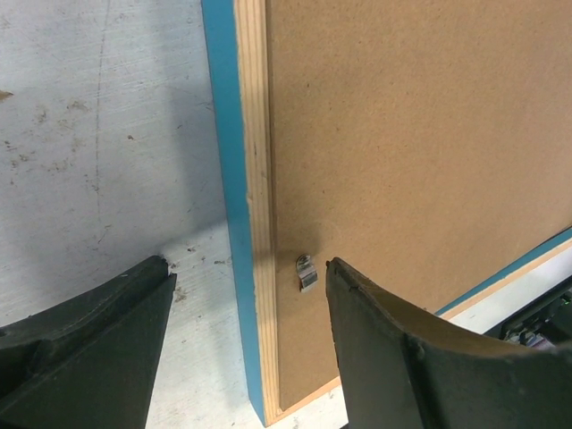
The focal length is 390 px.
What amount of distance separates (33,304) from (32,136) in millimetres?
61

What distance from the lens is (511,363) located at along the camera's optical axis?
4.2cm

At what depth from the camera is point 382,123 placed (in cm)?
14.9

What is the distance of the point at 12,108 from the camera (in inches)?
3.75

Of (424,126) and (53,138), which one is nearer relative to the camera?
(53,138)

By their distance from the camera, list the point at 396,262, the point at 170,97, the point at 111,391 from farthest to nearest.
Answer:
1. the point at 396,262
2. the point at 170,97
3. the point at 111,391

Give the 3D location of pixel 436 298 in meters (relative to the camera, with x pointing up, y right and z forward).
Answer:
(-0.057, 0.102, 0.269)

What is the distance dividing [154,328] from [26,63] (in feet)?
0.280

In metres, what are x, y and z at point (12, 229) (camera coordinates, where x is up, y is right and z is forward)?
(-0.004, -0.083, 0.110)

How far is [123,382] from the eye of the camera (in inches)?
3.85

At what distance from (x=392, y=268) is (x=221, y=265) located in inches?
3.86

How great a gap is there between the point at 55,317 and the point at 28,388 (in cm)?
2.6

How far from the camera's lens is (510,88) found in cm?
18.5

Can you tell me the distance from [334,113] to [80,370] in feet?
0.347

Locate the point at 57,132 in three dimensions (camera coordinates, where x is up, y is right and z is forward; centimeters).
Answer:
(2.3, -6.4, 10.4)

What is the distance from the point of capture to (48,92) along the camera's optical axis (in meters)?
0.098

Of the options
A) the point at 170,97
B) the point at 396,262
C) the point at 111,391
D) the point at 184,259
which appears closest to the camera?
the point at 111,391

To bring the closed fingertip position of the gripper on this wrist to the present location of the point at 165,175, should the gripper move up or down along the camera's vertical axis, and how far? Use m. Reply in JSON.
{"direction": "up", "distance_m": 0.032}

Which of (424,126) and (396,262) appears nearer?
(424,126)

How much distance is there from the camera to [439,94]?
159 millimetres

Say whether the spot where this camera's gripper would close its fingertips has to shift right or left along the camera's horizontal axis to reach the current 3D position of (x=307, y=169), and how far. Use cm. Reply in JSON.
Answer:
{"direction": "right", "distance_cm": 2.4}

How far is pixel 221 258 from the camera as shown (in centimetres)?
16.4

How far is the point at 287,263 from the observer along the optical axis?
0.162m

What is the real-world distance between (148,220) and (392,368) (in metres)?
0.096

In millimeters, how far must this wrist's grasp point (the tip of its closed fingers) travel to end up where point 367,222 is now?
62

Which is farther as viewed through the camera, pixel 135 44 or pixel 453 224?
pixel 453 224

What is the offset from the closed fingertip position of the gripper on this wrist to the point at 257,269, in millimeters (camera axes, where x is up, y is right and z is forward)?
(-3, 5, 2)
